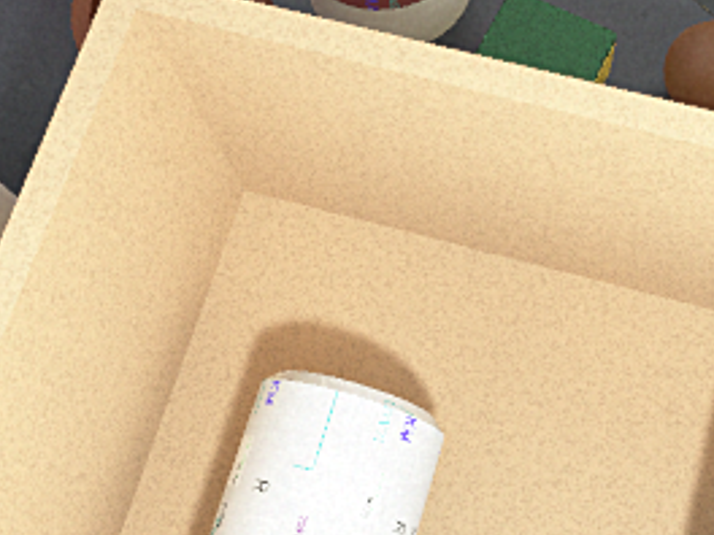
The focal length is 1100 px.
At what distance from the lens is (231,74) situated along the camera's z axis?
1.407 feet

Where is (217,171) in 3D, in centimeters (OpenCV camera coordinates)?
(-6.3, -4.4, 51.6)

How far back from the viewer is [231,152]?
51.2 cm

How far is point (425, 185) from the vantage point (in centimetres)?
47.3

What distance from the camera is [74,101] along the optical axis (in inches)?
15.45

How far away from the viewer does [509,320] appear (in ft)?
1.704

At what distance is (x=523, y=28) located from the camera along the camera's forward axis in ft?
1.739

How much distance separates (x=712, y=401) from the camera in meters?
0.495

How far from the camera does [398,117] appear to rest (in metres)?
0.416

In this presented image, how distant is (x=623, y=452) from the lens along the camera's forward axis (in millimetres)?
493
